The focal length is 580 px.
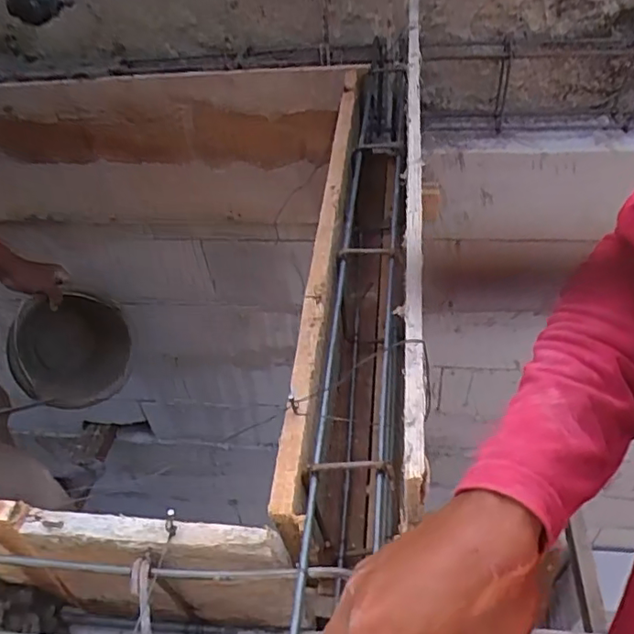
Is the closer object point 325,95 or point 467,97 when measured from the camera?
point 325,95

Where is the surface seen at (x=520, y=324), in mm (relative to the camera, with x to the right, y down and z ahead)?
(475, 18, 1344)

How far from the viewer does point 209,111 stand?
3.399ft

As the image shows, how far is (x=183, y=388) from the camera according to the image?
64.50 inches

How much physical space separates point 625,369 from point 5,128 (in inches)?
45.70

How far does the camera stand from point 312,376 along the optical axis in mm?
522

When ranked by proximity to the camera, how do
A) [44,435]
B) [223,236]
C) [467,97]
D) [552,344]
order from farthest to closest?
[44,435] → [223,236] → [467,97] → [552,344]

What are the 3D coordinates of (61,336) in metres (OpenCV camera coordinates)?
(-0.538, 0.042, 1.215)

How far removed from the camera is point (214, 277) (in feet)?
4.380

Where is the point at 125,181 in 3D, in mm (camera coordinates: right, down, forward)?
(-378, -266, 1135)

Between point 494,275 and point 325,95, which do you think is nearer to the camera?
point 325,95

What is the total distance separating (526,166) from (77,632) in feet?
3.201

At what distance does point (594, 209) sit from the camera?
44.10 inches

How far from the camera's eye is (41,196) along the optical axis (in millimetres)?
1184

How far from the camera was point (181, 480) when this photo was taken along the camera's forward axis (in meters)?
2.051

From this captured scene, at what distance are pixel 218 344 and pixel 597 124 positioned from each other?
99.6 centimetres

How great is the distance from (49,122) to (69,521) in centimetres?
89.0

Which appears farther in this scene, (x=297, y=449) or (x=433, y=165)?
(x=433, y=165)

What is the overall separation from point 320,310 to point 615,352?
0.982 feet

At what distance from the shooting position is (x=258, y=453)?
1832mm

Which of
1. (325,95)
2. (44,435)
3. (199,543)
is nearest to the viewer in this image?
(199,543)

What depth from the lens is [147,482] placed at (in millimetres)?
2100

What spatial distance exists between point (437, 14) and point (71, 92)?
67.5 centimetres
